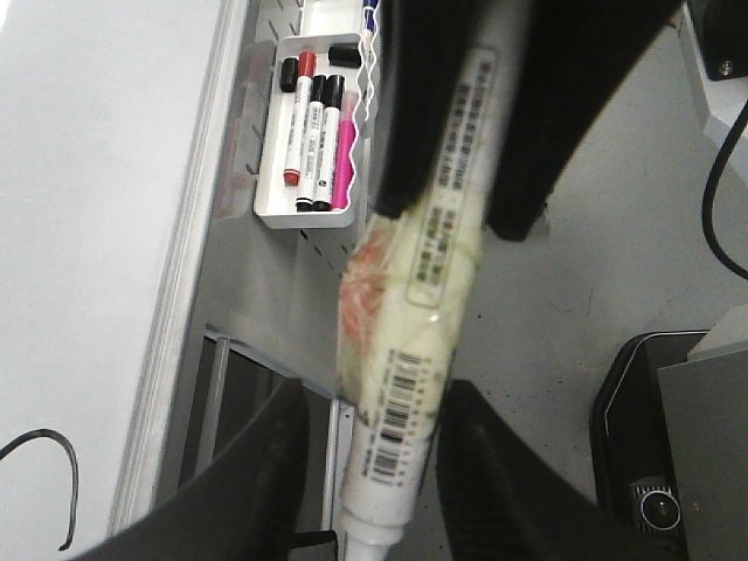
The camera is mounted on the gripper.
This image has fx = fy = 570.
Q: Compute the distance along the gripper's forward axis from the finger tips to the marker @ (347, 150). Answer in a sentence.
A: The remaining forward travel before the fingers are even with the marker @ (347, 150) is 406 millimetres.
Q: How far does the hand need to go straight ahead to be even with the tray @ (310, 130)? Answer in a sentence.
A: The approach depth from the fingertips to the tray @ (310, 130) is about 427 millimetres.
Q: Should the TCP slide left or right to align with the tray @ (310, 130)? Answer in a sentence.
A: Relative to my fingers, the tray @ (310, 130) is on my left.
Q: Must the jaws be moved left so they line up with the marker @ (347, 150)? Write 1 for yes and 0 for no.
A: 1
